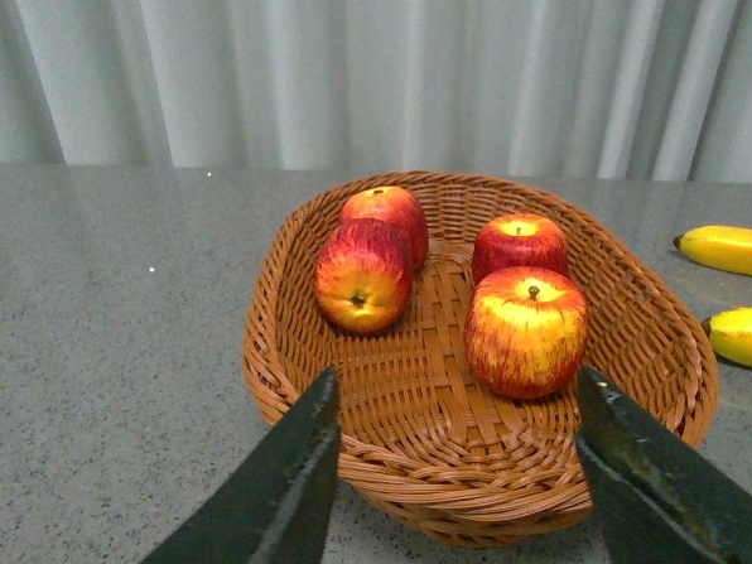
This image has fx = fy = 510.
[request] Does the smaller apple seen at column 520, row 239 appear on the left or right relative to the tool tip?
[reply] Right.
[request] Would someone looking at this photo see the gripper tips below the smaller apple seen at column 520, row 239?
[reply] Yes.
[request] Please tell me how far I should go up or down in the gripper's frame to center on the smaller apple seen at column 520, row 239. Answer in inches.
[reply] 3.2 inches down.
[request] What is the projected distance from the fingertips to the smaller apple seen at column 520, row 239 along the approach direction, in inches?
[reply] 8.7 inches.
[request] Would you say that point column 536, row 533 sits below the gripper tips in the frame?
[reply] Yes.
